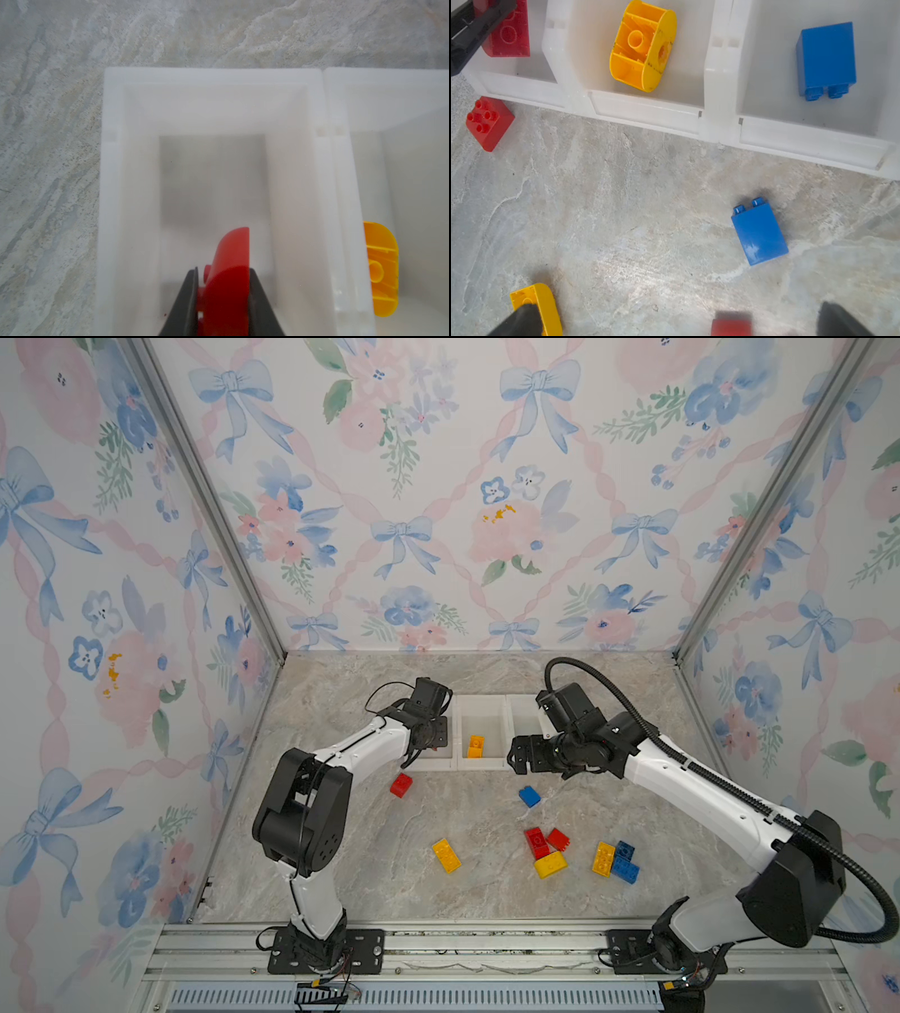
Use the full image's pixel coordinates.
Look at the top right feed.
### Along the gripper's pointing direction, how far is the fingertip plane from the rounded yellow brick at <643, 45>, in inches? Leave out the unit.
7.0

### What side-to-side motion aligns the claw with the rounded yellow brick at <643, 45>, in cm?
left: 2.7

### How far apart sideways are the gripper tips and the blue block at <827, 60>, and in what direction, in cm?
right: 10.0

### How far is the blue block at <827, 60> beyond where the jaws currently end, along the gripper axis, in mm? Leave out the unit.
142

